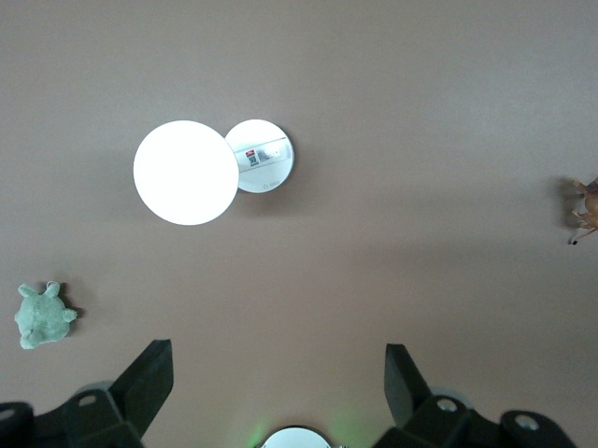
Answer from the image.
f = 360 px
the spot at pixel (536,29) camera distance:
56 centimeters.
closest between the spot at pixel (110,339) and the spot at pixel (545,163):
The spot at pixel (545,163).
the spot at pixel (312,418) depth:
71 centimeters.
measured depth of the spot at pixel (342,432):
71 centimeters.
the spot at pixel (303,427) z-depth:
72 centimeters.
sensor-to-spot at pixel (35,189) distance:
64 centimeters.
